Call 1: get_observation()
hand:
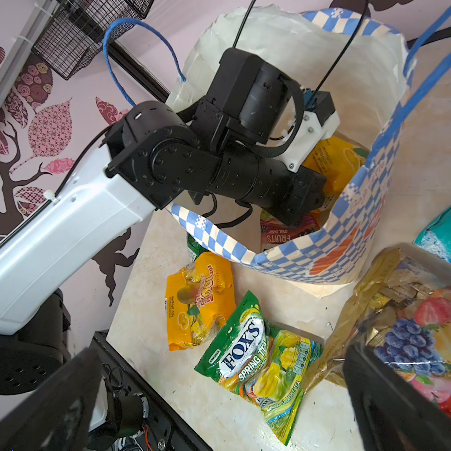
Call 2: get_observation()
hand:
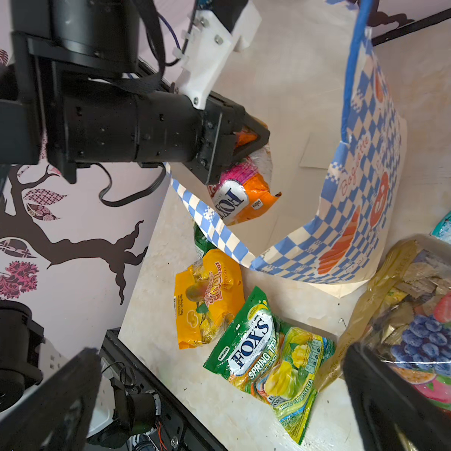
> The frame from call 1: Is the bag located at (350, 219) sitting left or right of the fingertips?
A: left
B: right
B: right
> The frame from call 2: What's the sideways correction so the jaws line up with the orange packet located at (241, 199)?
Right by 1.8cm
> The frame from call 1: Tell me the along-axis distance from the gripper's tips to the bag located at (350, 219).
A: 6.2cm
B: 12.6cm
B: 12.6cm
